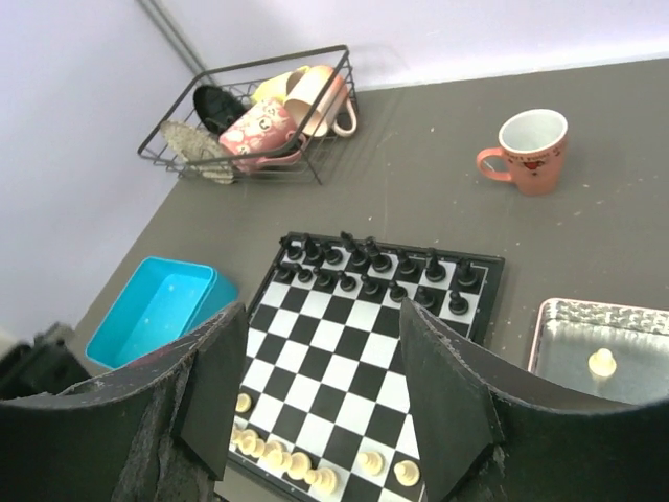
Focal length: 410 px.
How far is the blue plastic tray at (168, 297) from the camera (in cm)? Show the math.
Physical span ≈ 23.9 cm
Edge pixels: (85, 352), (208, 266)
Apparent span = sqrt((208 - 85)^2 + (352 - 266)^2) = 150 px
Depth = focal length * physical span / apparent span = 410 * 23.9 / 150 = 65.3 cm
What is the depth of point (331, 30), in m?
0.751
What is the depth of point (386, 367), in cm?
44.4
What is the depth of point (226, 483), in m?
0.467
